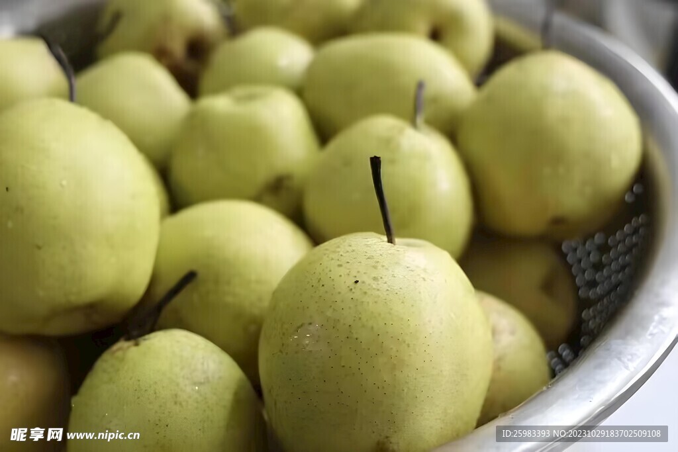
**Question:** The surface at (x=420, y=368) vs the green pear at (x=549, y=147): is the first one farther from the camera?
a. Yes b. No
**Answer:** b. No

**Question:** Please determine how far apart the surface at (x=398, y=145) and the green pear at (x=549, y=147) are.
a. 16.5 centimeters b. 9.9 centimeters c. 5.9 centimeters d. 27.5 centimeters
**Answer:** c. 5.9 centimeters

**Question:** So how far away from us is the surface at (x=513, y=294) in this picture?
a. 41.3 centimeters b. 19.0 centimeters
**Answer:** a. 41.3 centimeters

**Question:** Distance of the surface at (x=398, y=145) from camera < 20 centimeters?
a. No b. Yes
**Answer:** a. No

**Question:** Tell me how far into the scene the surface at (x=108, y=97) sits, measured from the camera.
a. 43.5 centimeters b. 26.3 centimeters
**Answer:** a. 43.5 centimeters

**Question:** Find the real distance, not the image one, between the surface at (x=420, y=368) and the surface at (x=513, y=294).
a. 42.5 centimeters b. 79.4 centimeters c. 12.2 centimeters d. 22.7 centimeters
**Answer:** c. 12.2 centimeters

